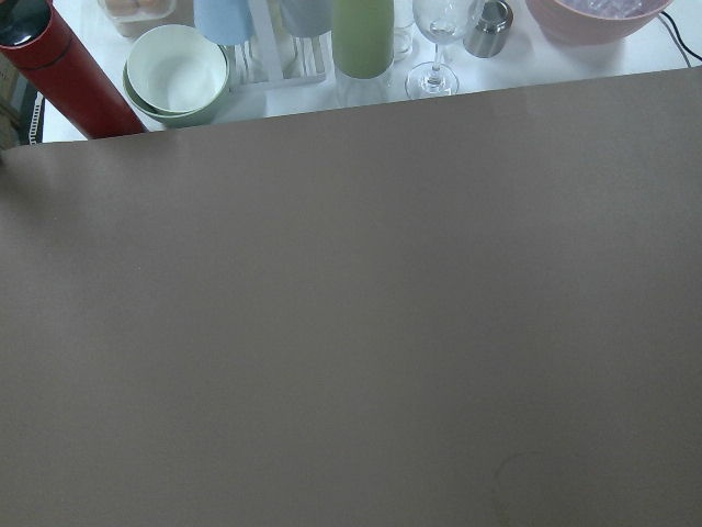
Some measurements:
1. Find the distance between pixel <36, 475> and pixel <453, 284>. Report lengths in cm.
Somewhere around 41.5cm.
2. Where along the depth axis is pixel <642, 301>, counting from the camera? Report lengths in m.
Estimated at 0.481m.
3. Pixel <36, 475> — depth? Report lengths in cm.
Looks like 44.9cm.
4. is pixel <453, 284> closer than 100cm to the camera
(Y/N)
Y
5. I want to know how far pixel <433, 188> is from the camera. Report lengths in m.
I'd say 0.522m.
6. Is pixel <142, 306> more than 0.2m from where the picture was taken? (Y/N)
Y
